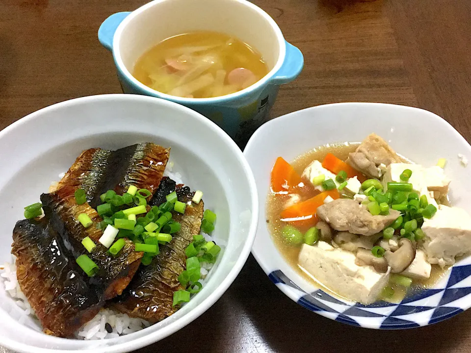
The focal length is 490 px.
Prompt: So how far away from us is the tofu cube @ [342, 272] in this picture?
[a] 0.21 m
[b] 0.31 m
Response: b

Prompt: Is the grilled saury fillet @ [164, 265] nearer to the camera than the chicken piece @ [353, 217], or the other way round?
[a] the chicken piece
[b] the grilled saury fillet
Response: b

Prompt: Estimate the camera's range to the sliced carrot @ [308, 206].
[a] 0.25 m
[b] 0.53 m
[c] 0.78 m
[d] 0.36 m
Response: d

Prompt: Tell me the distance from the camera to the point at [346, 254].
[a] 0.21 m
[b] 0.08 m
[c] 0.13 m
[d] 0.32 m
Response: d

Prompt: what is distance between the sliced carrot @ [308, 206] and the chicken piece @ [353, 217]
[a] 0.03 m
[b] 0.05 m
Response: b

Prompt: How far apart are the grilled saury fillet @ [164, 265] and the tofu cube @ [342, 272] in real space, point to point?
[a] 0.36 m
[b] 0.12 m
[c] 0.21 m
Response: b

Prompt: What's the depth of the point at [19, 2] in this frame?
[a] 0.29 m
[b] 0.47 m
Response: b

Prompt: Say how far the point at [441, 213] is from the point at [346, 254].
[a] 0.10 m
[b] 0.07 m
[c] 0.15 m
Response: b

